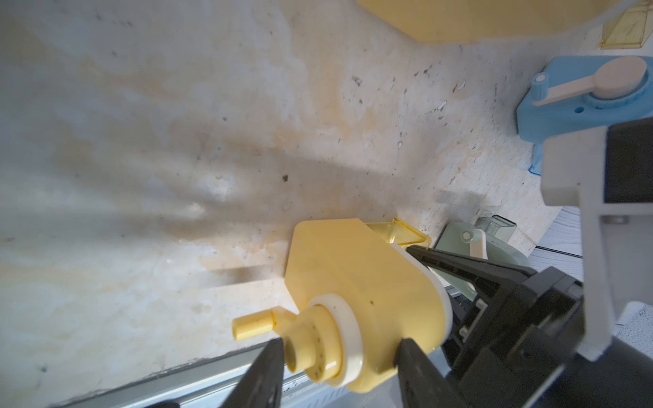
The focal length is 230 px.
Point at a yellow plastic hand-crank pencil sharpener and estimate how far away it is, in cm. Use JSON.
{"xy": [364, 300], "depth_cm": 9.5}
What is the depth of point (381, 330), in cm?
8.9
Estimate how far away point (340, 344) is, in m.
0.087
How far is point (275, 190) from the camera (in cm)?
12.0
